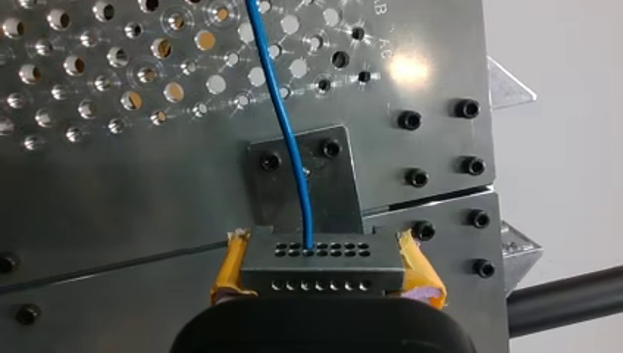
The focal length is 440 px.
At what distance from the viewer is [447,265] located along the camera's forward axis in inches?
9.69

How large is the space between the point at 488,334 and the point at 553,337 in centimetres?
7.6

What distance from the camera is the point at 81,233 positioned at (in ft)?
0.73

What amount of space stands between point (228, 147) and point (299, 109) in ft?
0.13

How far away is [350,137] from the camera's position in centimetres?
22.2

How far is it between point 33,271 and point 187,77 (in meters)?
0.13

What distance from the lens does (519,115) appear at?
26.6 cm

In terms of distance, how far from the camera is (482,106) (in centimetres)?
22.4

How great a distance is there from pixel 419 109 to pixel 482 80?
0.03 m

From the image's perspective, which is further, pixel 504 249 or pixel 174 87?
pixel 504 249

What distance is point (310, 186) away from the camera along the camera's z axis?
221 millimetres

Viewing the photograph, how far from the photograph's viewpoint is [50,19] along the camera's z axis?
0.640 ft

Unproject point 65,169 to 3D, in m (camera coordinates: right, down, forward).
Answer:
(-0.119, -0.009, 0.213)

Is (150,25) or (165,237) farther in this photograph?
(165,237)

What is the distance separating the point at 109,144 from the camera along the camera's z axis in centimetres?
21.1

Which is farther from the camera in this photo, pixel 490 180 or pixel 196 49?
pixel 490 180

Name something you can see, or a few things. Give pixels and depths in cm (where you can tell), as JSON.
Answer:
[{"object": "small bolted plate", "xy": [338, 183], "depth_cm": 22.1}, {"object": "cable", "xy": [290, 138]}, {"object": "connector", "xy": [323, 266]}]

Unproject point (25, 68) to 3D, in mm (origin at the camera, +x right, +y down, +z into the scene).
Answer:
(-129, -54, 199)
